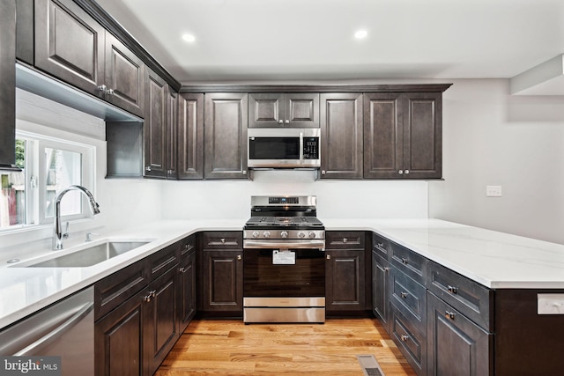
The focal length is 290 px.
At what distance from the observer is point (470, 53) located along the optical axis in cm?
273

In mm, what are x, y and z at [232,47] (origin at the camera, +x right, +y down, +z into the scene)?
(-448, -1260, 2605)

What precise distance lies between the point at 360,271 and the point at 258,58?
2288 millimetres

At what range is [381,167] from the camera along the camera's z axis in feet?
9.95

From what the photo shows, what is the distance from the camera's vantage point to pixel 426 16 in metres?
2.12

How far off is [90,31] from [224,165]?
5.38 ft

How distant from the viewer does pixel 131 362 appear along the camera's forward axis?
1.57m

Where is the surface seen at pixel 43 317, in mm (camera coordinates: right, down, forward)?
(-829, 451, 1008)

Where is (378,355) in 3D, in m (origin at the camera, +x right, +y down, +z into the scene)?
(0.74, 1.28, 2.22)

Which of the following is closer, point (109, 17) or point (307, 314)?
point (109, 17)

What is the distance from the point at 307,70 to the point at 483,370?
282 centimetres

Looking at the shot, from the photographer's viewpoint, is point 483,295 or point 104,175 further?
point 104,175

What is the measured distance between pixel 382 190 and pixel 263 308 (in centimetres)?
185

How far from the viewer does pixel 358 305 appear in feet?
9.11

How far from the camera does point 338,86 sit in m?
3.01

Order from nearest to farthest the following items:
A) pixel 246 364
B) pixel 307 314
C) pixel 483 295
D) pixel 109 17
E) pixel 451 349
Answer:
1. pixel 483 295
2. pixel 451 349
3. pixel 109 17
4. pixel 246 364
5. pixel 307 314

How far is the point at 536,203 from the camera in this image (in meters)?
3.28

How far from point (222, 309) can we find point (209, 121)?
1901mm

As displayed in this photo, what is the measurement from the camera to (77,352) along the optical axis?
1149mm

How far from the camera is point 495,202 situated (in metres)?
3.30

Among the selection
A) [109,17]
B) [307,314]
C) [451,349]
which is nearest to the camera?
[451,349]

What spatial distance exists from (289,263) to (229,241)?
609mm
